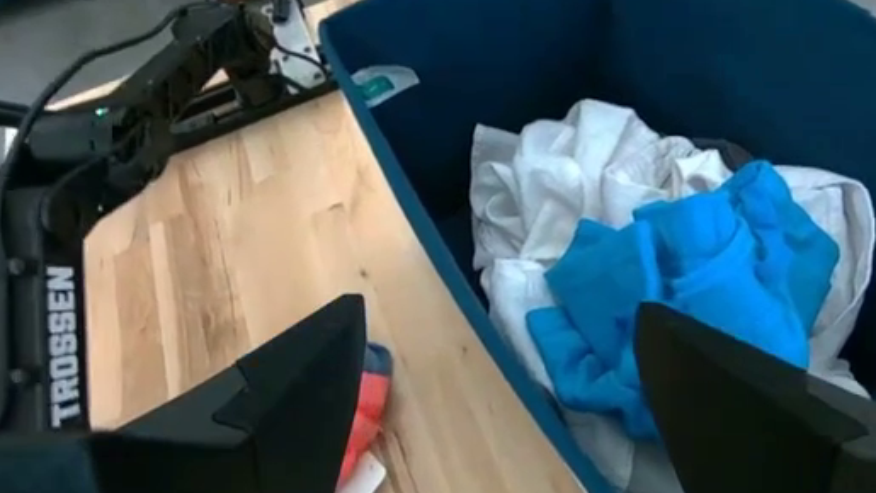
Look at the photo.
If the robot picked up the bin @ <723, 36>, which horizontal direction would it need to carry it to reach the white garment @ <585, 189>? Left.
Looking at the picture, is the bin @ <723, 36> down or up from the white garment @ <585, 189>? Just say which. Up.
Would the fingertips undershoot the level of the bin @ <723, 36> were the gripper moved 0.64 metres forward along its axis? No.
